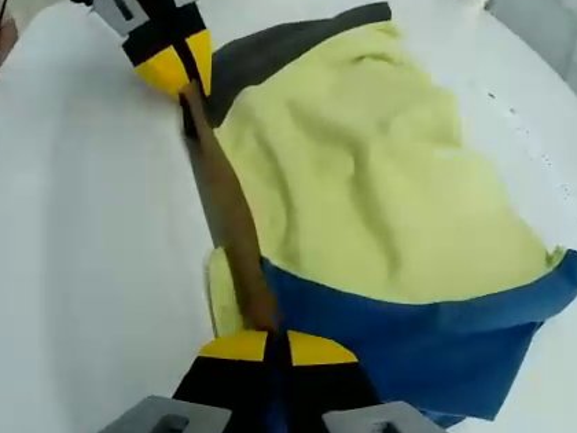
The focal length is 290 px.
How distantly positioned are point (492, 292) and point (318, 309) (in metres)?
0.103

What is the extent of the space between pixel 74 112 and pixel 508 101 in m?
0.476

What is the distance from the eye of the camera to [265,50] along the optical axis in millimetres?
201

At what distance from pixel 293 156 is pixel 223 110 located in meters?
0.061

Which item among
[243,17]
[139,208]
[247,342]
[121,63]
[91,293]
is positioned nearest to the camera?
[247,342]

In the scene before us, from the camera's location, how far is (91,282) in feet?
0.403

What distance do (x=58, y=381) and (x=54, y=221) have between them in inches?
3.69

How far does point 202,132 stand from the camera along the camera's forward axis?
166 millimetres

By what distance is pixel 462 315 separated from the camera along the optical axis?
12.5 cm

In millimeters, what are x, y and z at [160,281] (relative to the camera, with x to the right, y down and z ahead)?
(-63, 33, 131)

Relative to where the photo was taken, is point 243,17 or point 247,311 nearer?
point 247,311

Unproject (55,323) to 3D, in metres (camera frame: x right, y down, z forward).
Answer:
(-0.120, 0.059, 0.108)

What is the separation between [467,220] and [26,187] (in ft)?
0.949

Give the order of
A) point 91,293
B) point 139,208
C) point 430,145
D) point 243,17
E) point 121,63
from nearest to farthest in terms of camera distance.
point 91,293
point 139,208
point 430,145
point 121,63
point 243,17

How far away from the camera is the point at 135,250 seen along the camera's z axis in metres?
0.136

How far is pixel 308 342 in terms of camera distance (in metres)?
0.097

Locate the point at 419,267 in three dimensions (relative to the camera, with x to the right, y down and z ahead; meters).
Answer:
(0.066, 0.026, 0.135)

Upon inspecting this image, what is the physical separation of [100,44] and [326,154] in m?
0.272

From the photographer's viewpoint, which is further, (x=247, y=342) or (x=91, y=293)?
(x=91, y=293)

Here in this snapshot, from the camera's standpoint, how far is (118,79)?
196mm

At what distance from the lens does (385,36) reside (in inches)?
8.33

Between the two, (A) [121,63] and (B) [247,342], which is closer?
(B) [247,342]

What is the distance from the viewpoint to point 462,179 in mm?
163
